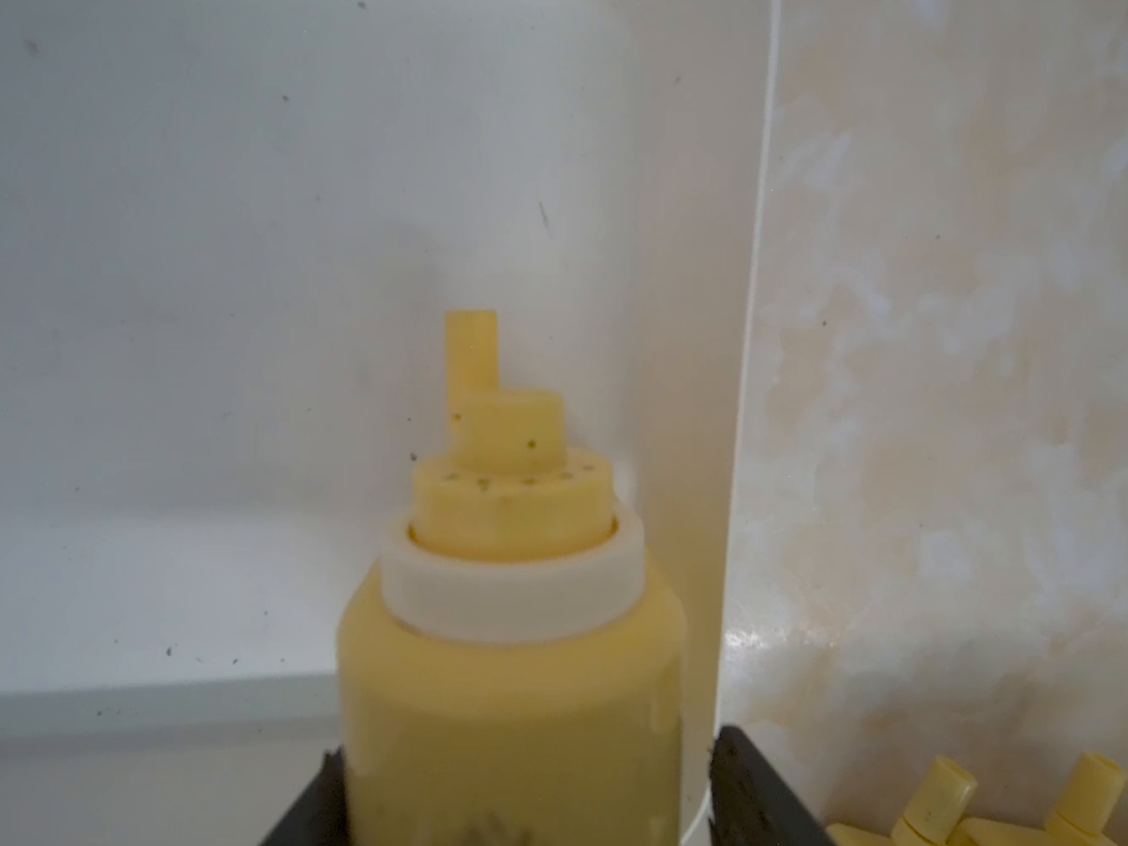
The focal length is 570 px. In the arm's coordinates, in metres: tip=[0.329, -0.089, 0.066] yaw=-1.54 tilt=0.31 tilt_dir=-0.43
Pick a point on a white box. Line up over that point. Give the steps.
White box: pixel (100, 213)
Where the gripper would land: (521, 604)
Offset right in the image ≈ -0.086 m
Offset up in the image ≈ 0.090 m
Image right, in the arm's axes = (cos(yaw), sin(yaw)) = (cos(-1.54), sin(-1.54)) = (0.031, -1.000)
Image up, in the arm's axes = (-sin(yaw), cos(yaw)) = (1.000, 0.031)
Move = offset right × image right + offset up × image up = -0.086 × (0.031, -1.000) + 0.090 × (1.000, 0.031) = (0.087, 0.089) m
Target = tip + move = (0.329, -0.089) + (0.087, 0.089) = (0.416, 0.000) m
Length of the move = √(0.087² + 0.089²) = 0.124 m
Lined up to begin with (within 0.02 m)? 0.124 ≥ 0.02, so no
